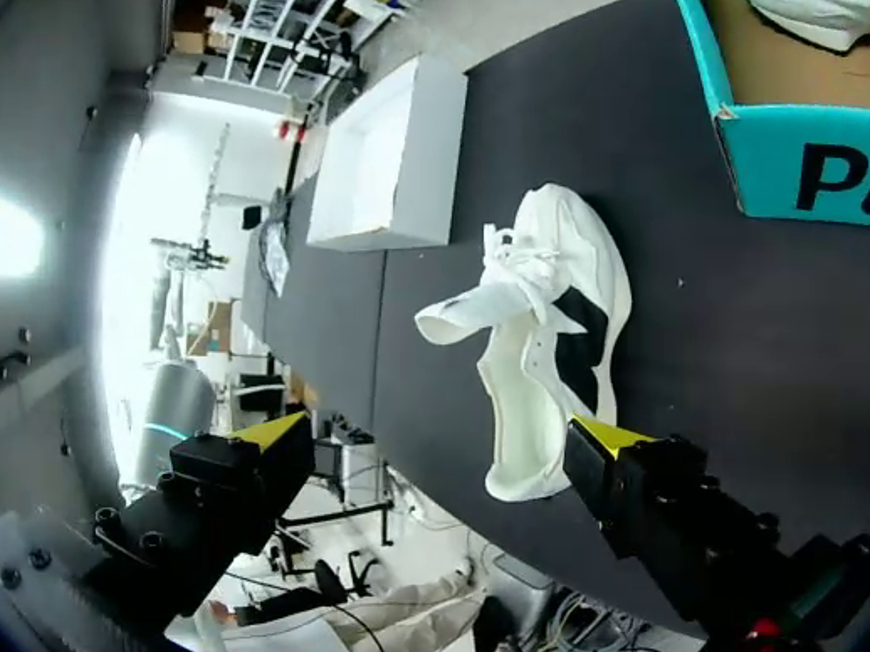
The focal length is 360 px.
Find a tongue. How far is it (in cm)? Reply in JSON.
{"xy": [450, 320], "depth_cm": 24.1}
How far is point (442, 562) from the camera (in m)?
1.552
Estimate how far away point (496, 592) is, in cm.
85.7
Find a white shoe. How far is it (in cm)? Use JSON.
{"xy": [551, 298], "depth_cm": 27.5}
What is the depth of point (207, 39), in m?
2.797
